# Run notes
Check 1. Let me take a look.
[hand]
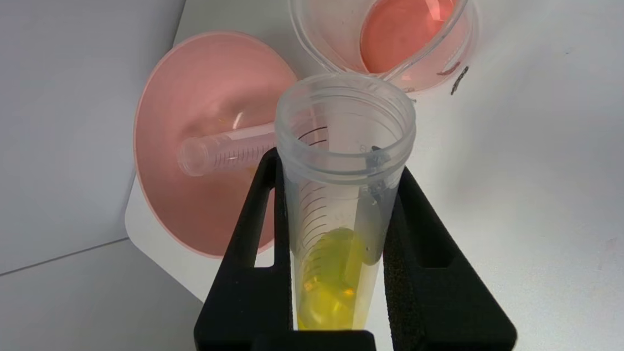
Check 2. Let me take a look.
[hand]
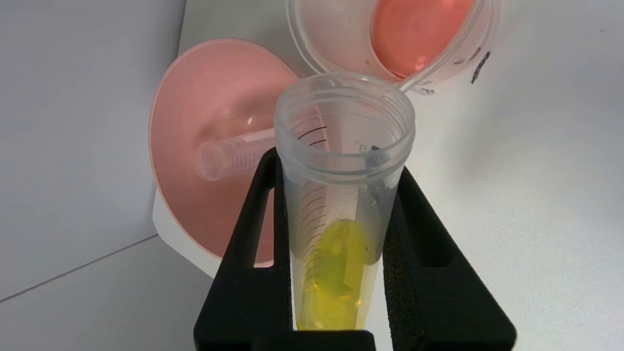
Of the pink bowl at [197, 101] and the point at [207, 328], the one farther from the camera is the pink bowl at [197, 101].
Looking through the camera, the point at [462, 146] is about 24.0 centimetres away.
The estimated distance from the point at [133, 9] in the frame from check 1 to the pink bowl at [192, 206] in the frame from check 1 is 16.8 centimetres.
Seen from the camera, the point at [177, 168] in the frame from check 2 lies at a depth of 27.5 centimetres.
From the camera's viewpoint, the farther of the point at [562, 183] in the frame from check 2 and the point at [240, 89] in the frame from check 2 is the point at [240, 89] in the frame from check 2.
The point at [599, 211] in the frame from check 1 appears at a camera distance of 21.8 centimetres.
